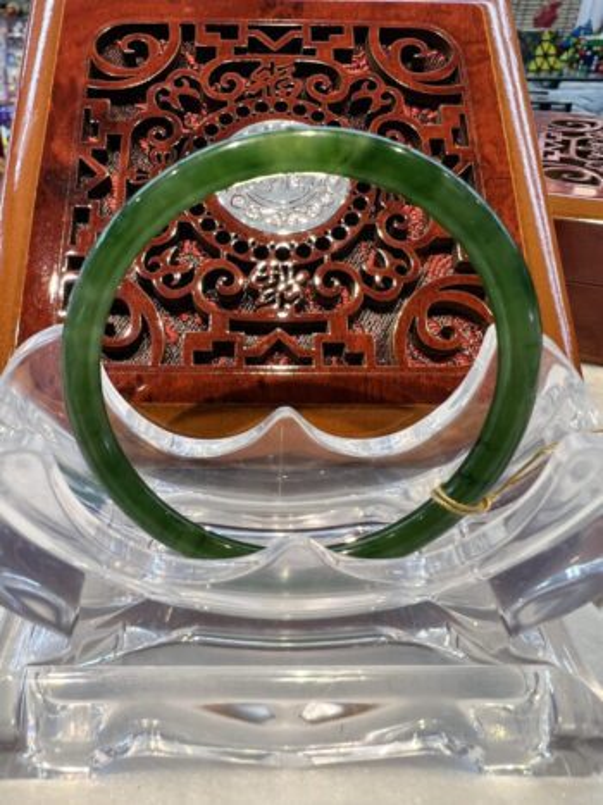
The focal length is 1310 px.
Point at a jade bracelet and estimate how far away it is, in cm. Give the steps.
Location: (338, 162)
Edge pixels: (66, 345), (534, 297)
Size in pixels = sqrt((534 - 66)^2 + (345 - 297)^2) = 470 px
Actual size: about 7.3 cm
Distance from the camera = focal length * actual size / size in pixels = 1310 * 7.3 / 470 = 20.3 cm
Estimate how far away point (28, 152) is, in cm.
28.9
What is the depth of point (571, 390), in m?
0.236
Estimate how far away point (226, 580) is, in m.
0.197
